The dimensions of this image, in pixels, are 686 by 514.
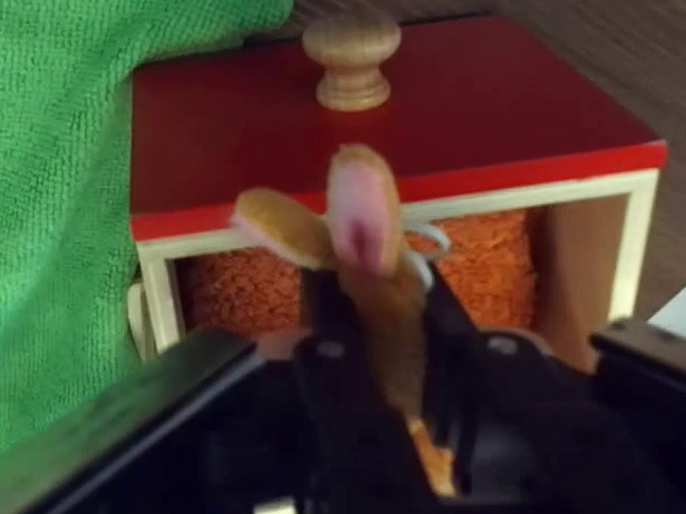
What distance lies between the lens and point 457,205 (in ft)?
0.575

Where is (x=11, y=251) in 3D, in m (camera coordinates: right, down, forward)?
(-0.114, -0.002, 0.269)

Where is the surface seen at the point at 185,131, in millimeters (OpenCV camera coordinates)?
(-39, -31, 197)

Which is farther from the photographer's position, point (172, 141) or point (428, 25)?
point (428, 25)

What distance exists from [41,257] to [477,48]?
0.158m

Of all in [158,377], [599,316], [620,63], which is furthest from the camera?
[620,63]

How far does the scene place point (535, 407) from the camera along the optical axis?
114mm

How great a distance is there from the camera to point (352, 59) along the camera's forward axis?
0.190m

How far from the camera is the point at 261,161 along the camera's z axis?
0.182 metres

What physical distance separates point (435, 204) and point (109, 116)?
0.120 m

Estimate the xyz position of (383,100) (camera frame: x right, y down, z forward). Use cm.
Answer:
(1.0, -3.9, 20.3)

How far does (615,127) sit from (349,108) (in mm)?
59

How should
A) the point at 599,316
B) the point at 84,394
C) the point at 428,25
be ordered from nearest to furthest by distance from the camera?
the point at 599,316 → the point at 428,25 → the point at 84,394

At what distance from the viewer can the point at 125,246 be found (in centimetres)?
27.3

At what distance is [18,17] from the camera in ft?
0.724

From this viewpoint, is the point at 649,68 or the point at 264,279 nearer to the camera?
the point at 264,279

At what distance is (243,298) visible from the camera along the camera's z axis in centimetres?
21.5

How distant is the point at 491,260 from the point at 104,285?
137mm

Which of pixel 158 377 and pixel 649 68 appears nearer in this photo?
pixel 158 377

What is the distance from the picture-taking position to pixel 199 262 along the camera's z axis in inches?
8.20

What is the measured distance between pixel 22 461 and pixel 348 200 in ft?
0.238

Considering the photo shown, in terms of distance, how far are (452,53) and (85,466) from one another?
0.163m

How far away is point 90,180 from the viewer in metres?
0.259
